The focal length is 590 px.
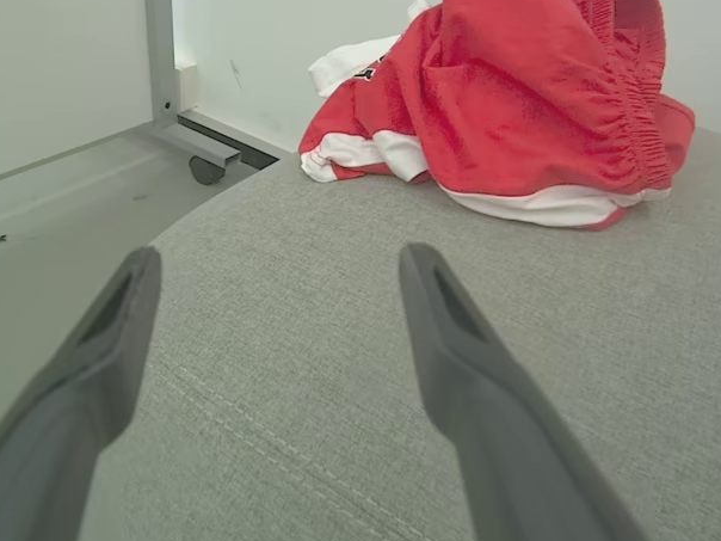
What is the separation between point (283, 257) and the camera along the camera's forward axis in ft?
1.062

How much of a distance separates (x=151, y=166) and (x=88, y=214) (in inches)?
7.44

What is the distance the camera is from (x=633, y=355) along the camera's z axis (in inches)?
11.13

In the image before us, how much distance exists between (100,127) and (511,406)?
39.68 inches

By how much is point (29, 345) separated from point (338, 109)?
0.548 m

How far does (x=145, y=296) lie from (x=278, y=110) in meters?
0.970

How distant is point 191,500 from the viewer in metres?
0.241

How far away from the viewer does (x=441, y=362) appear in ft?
0.292

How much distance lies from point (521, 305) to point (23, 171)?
0.842m

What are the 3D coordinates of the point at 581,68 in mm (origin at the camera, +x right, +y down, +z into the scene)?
(123, -114, 340)

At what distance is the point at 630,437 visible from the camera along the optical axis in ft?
0.832

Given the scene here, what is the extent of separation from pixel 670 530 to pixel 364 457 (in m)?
0.113

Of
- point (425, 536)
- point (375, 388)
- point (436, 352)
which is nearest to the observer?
point (436, 352)

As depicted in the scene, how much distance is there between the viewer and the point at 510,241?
33.9 cm

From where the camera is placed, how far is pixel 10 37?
0.736 metres

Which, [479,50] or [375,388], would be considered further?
[479,50]

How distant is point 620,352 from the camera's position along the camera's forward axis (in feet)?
0.929

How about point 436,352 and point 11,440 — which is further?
point 436,352

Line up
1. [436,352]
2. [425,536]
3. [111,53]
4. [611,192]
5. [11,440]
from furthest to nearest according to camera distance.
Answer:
1. [111,53]
2. [611,192]
3. [425,536]
4. [436,352]
5. [11,440]

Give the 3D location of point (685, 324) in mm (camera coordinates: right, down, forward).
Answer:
(154, 25, 299)

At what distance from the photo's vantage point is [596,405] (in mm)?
264

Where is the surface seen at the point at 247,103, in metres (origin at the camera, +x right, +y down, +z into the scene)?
(-0.206, -0.308, 1.038)

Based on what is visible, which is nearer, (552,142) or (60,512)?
(60,512)
